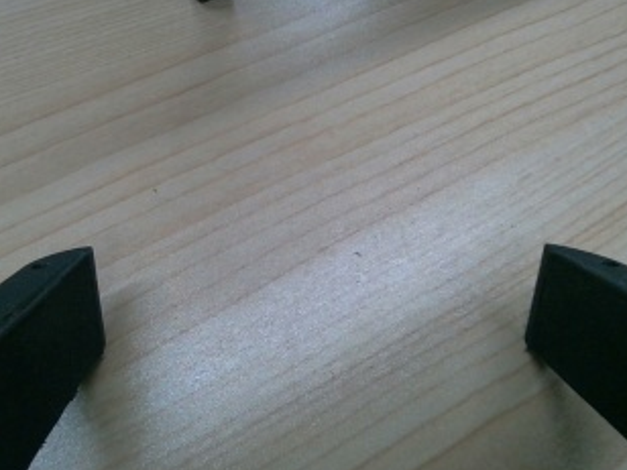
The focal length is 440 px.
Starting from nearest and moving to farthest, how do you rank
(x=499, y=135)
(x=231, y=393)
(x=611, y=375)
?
(x=611, y=375) → (x=231, y=393) → (x=499, y=135)

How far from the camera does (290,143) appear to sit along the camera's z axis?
0.161 m

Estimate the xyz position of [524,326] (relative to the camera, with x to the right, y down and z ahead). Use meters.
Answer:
(0.062, 0.027, 0.138)

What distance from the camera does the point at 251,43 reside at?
18.2 cm

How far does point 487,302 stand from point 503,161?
0.055m

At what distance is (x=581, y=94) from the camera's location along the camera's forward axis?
0.600ft

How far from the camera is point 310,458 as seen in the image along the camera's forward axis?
11.6 cm

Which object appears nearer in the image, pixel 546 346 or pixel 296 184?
pixel 546 346

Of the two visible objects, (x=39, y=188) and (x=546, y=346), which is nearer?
(x=546, y=346)

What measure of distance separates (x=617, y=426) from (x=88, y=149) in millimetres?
166

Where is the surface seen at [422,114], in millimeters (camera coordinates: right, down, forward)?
(41, -45, 172)

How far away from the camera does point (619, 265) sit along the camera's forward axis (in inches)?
3.60

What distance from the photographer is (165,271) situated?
0.443 ft

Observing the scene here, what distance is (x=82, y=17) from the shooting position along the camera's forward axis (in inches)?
7.22

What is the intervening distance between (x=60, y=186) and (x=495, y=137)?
0.158 m

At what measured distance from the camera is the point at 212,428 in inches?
4.59

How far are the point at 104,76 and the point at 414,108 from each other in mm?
122

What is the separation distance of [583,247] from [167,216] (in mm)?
136

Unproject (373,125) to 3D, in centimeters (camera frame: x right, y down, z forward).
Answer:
(2.2, -4.1, 16.8)

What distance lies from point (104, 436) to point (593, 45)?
0.233 meters

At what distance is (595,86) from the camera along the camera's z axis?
185 mm

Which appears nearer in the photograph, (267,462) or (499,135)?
(267,462)

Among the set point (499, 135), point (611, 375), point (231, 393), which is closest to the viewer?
point (611, 375)
